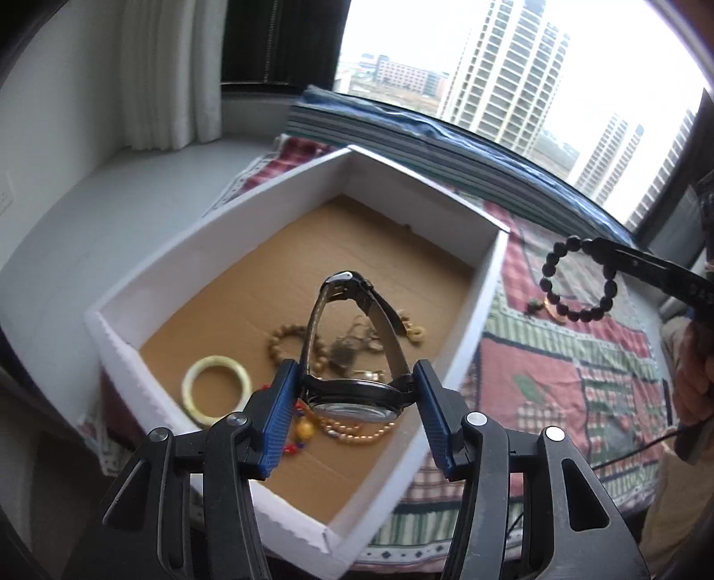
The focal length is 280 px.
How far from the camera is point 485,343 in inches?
14.13

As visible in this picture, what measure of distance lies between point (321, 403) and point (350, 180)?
45.8 cm

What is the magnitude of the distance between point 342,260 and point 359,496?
307mm

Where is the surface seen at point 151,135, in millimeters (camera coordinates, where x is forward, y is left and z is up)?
(518, 573, 453)

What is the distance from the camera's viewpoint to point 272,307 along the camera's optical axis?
1.082 feet

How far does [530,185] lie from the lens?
57.7 cm

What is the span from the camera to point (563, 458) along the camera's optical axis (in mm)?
50

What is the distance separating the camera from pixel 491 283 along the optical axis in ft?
0.958

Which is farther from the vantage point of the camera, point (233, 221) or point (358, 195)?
point (358, 195)

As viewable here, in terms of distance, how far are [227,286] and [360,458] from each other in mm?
262

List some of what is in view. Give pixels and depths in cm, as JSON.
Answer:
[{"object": "white box", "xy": [473, 330], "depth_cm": 24.4}, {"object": "watch", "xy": [353, 393], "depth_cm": 10.0}]

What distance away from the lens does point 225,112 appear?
58.9cm

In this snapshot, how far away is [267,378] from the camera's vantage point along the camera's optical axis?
276mm

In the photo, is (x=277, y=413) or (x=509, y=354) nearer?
(x=277, y=413)

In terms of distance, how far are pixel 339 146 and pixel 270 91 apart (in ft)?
1.031

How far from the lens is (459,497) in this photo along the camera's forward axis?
217 mm

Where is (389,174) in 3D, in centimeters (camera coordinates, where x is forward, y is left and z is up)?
(43.1, -5.9, 20.4)

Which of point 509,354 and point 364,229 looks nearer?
point 509,354
